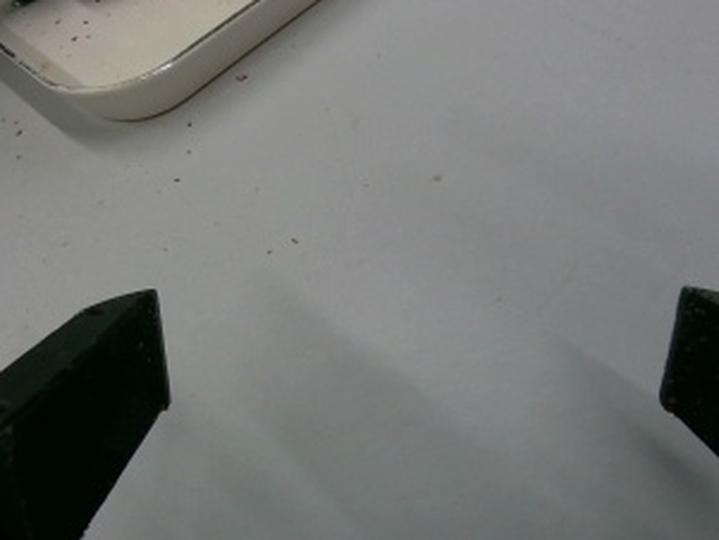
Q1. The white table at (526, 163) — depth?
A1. roughly 0.144 m

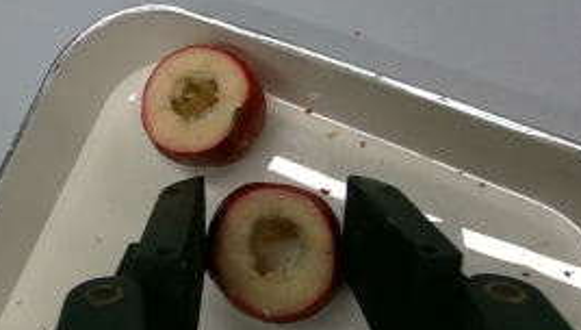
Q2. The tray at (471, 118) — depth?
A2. roughly 0.099 m

